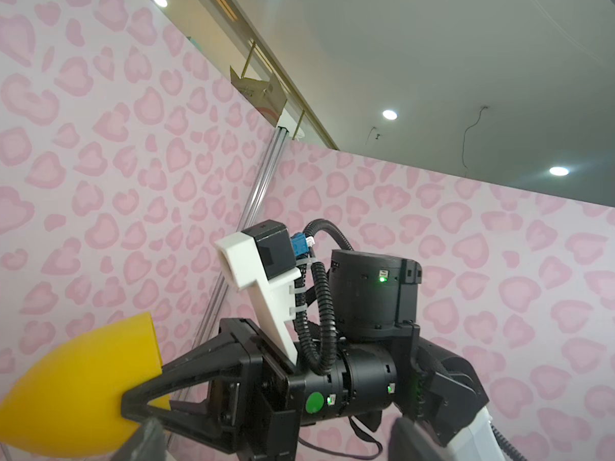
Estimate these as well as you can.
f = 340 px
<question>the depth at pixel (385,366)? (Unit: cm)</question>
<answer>Approximately 28 cm</answer>
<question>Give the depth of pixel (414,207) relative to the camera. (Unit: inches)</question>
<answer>Approximately 35 in</answer>
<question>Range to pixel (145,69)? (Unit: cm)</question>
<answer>Approximately 67 cm</answer>
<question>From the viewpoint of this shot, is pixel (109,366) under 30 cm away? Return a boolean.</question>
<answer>True</answer>
